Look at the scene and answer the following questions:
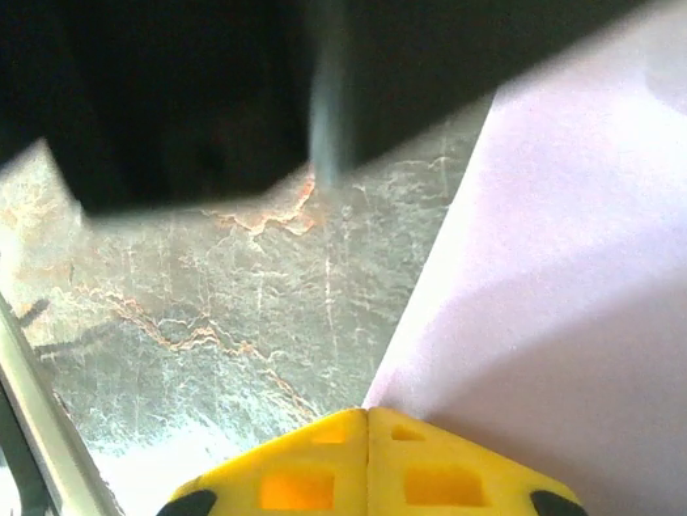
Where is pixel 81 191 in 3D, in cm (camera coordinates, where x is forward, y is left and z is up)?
(4.2, 2.1, 0.5)

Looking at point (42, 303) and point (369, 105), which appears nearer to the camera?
point (369, 105)

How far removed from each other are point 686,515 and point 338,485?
1.74 inches

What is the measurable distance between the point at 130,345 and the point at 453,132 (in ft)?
0.45

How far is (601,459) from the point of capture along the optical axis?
7.0 centimetres

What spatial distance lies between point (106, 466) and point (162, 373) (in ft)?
0.20

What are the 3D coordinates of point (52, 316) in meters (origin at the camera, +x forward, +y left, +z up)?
(0.233, 0.128, -0.026)

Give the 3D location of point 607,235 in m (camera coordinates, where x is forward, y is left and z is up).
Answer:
(0.068, -0.036, 0.003)

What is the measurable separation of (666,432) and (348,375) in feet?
0.19

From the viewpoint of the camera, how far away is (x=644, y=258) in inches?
2.56

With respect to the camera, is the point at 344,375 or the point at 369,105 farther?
the point at 344,375

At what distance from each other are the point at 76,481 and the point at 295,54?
0.775ft

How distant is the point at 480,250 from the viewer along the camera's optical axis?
0.270 ft

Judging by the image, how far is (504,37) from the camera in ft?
0.11

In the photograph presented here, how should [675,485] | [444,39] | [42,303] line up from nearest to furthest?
[444,39] → [675,485] → [42,303]

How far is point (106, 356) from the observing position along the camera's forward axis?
0.19 meters

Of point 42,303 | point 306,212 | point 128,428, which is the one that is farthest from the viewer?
point 42,303

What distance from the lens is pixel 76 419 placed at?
0.695 ft

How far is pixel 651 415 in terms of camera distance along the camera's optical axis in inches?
2.56

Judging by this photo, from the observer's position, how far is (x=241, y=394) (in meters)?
0.13

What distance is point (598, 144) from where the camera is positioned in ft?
0.23

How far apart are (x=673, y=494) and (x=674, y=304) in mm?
24
